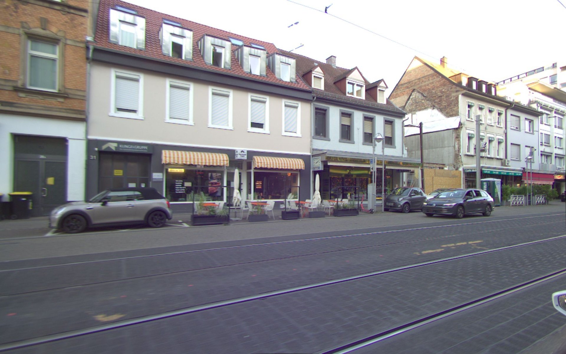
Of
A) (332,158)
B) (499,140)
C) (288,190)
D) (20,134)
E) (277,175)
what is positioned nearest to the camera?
(20,134)

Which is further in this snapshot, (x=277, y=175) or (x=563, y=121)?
(x=563, y=121)

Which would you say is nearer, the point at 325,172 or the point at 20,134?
the point at 20,134

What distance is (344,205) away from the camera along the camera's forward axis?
50.8 feet

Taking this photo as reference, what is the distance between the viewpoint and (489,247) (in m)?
6.65

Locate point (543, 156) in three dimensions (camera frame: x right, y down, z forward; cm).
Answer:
(3567, -300, 4008)

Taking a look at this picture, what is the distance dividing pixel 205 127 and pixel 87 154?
5.59 metres

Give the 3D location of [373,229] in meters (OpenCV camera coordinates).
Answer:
(2.84, 1.55, 9.33)

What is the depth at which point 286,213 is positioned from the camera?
44.5 feet

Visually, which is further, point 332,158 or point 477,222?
point 332,158

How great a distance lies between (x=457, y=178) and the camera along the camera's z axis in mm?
28122

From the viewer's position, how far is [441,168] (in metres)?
26.8

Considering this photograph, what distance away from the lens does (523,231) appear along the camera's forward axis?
910 centimetres

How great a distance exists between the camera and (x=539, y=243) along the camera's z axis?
7.12 metres

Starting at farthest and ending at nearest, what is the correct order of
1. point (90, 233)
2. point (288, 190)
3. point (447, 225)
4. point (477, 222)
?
point (288, 190) → point (477, 222) → point (447, 225) → point (90, 233)

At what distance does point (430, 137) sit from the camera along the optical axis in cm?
3046

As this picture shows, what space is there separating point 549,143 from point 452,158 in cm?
2275

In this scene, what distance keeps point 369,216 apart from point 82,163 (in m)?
13.5

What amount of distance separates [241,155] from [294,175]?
424cm

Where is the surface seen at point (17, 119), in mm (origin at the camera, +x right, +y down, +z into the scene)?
(-11000, -2349, 11945)

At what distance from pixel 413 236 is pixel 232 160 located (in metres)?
13.1

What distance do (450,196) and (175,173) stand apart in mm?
16939

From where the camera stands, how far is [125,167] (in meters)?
14.2
